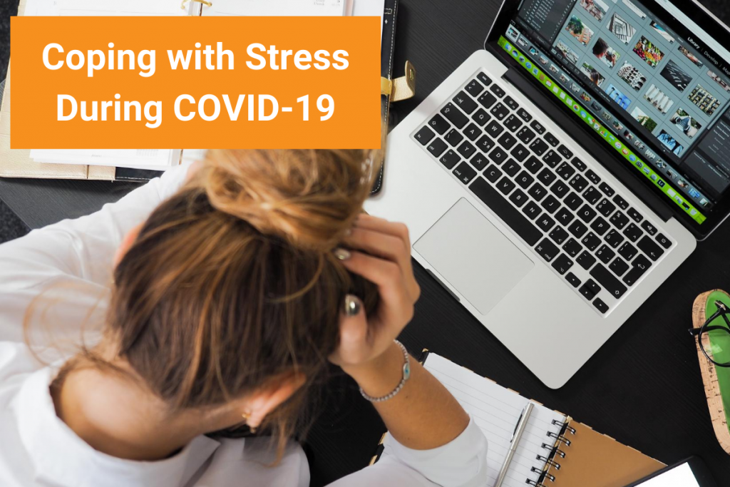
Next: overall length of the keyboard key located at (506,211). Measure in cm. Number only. 9.0
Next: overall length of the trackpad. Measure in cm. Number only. 10.4
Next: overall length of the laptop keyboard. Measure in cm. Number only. 27.2
